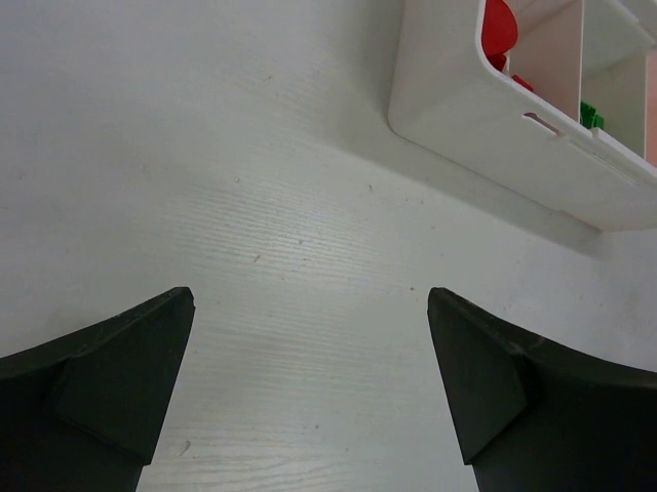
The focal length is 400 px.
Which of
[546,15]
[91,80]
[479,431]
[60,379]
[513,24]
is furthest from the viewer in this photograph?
[546,15]

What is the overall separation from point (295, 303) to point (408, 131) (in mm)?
139

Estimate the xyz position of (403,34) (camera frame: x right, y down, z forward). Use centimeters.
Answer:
(5.2, -15.5, 28.4)

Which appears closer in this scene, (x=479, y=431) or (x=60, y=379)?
(x=60, y=379)

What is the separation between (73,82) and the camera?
0.621 feet

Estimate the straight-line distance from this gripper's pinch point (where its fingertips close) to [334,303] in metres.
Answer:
0.09

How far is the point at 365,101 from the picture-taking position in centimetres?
27.0

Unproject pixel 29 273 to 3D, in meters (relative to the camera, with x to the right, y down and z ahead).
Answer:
(-0.131, 0.009, 0.173)

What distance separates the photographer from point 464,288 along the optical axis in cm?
29.4

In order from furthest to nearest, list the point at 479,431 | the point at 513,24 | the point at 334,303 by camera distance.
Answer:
the point at 513,24, the point at 334,303, the point at 479,431

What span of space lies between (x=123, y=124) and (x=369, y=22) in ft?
0.60

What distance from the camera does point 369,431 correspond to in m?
0.24

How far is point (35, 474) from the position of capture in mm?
71

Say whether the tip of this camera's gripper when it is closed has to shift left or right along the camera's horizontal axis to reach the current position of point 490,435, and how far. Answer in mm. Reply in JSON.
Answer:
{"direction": "right", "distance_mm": 44}

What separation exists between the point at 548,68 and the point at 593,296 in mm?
211

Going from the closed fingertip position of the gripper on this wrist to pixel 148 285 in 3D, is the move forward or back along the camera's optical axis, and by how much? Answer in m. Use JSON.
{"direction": "forward", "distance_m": 0.045}

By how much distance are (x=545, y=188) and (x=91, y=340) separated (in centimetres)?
32.0

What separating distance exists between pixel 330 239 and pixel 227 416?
0.373 ft

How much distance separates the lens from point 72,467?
80 millimetres

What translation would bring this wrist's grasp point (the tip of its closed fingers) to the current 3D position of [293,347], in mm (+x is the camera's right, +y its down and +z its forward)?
(-15, 38, 77)

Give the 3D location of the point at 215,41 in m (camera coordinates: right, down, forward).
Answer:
(-0.065, -0.119, 0.225)

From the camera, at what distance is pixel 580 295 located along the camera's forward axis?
1.184 ft

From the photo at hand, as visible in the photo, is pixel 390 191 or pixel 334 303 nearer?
pixel 334 303

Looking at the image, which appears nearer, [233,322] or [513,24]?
[233,322]

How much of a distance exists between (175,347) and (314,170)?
0.15 meters

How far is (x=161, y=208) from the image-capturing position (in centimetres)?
20.1

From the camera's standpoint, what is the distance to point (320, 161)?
0.815 feet
